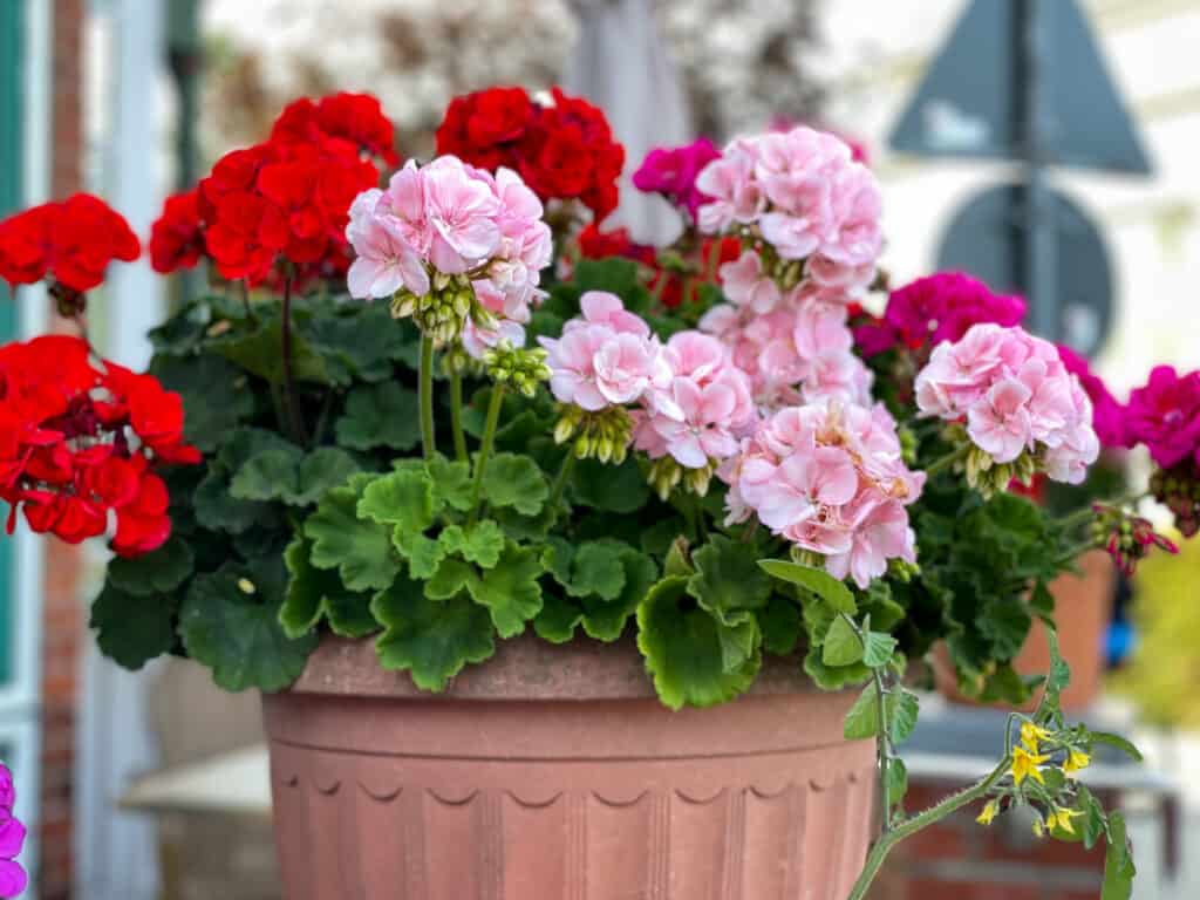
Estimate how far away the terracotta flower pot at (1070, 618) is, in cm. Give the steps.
Edge pixels: (933, 656), (1102, 656)
True span ≈ 27.3 cm
Span in the image = 1102 − 933 = 169 px
Focal length ≈ 1640 px
Distance = focal length × true span / span in the image = 1640 × 27.3 / 169 = 264.9 cm
